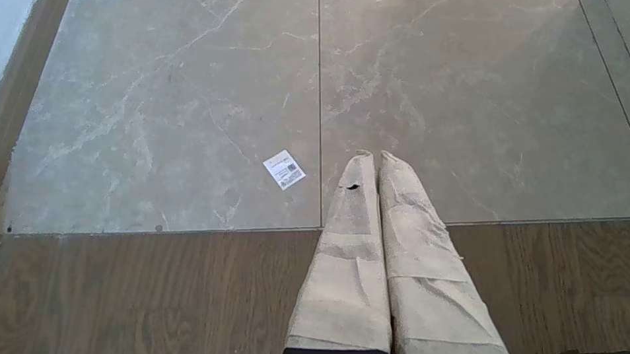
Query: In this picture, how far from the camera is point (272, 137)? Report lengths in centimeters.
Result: 84.3 centimeters
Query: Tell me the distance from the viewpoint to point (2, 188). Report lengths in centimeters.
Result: 81.1 centimeters
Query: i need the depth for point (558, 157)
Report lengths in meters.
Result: 0.792 meters
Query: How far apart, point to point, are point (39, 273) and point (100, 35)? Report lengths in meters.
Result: 0.545 meters
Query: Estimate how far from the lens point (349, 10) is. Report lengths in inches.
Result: 39.5 inches
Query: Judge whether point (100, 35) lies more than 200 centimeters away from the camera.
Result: nope
